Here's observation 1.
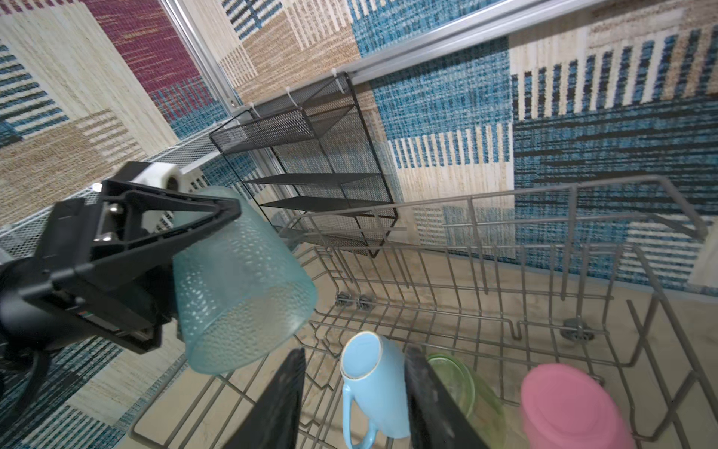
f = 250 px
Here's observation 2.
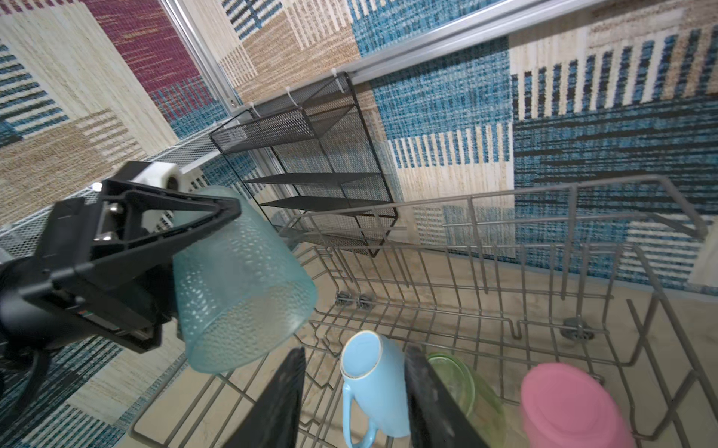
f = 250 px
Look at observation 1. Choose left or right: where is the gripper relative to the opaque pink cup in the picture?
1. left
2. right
1
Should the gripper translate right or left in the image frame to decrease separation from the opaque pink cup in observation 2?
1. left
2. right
2
